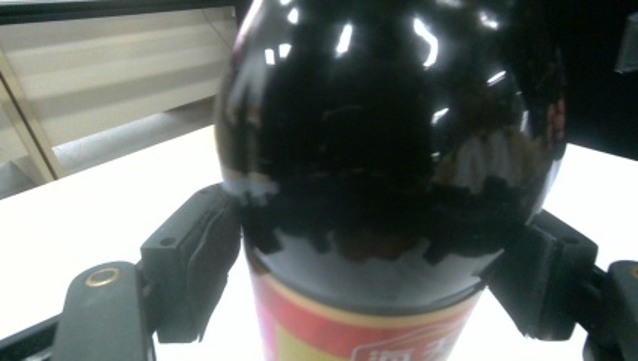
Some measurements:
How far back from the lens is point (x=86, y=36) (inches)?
around 44.3 inches
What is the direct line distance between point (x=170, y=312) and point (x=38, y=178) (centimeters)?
around 158.3 centimeters
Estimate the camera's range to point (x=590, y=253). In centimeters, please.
around 6.9 centimeters
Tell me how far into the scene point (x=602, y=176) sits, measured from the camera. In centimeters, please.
around 34.6 centimeters
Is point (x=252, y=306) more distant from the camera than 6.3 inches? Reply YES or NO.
YES
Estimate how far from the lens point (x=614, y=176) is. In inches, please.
around 13.7 inches
